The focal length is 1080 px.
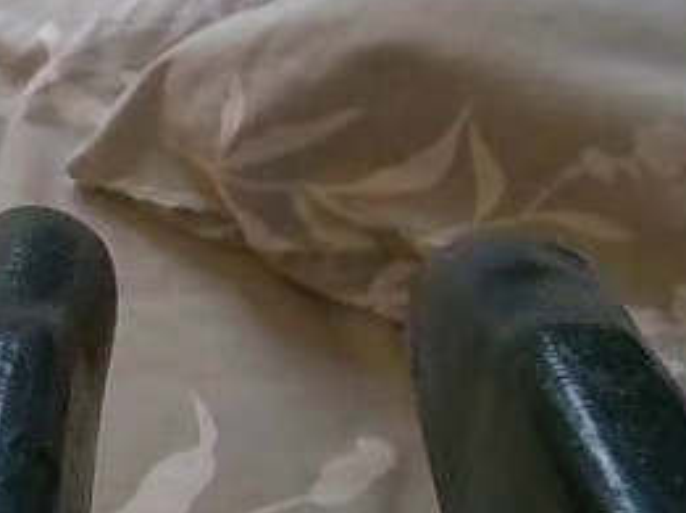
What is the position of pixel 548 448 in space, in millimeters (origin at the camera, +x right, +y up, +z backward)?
(13, -12, -71)

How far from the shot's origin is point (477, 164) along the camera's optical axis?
12.90 inches

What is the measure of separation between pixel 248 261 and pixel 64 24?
0.478ft

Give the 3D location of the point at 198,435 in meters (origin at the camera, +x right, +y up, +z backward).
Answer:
(-0.049, -0.059, -0.346)

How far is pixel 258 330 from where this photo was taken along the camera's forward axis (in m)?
0.368

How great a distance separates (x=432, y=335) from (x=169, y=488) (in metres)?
0.254

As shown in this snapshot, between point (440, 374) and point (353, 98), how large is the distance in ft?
0.811

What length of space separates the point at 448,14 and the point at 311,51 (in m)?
0.045

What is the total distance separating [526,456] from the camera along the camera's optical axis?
0.075m

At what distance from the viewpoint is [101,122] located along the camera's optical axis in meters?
0.415

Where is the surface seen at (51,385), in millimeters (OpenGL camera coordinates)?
(-20, -9, -69)

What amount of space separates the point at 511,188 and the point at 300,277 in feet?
0.282

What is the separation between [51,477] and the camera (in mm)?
63

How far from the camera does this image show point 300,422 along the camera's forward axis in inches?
13.85

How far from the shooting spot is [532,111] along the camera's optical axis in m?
0.315

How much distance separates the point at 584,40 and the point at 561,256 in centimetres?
23.3

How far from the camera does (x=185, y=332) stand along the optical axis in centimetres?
36.6

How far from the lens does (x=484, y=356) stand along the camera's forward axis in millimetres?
82
